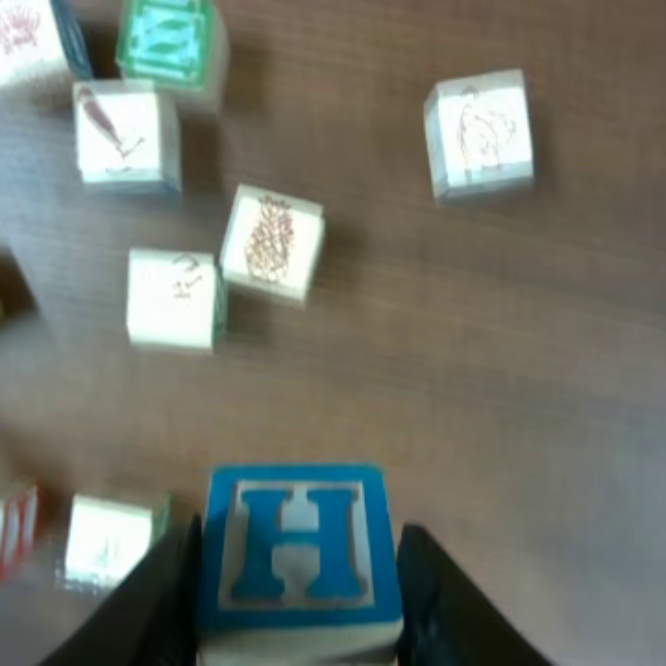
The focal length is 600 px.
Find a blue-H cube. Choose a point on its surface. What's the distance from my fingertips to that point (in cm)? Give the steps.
Where the fingertips would meet: pixel (298, 551), depth ~ 9.5 cm
Blue-H cube: pixel (298, 594), depth ~ 8.2 cm
Forward = object depth - fingertip depth = 8.2 - 9.5 = -1.3 cm
Right of the fingertips ~ 0.0 cm
Down from the fingertips ~ 0.1 cm
Distance = sqrt(forward**2 + right**2 + down**2) = sqrt((-1.3)**2 + 0.0**2 + 0.1**2) = 1.3 cm
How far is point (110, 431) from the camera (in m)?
0.25
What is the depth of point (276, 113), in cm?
23.3
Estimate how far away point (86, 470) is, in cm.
25.0
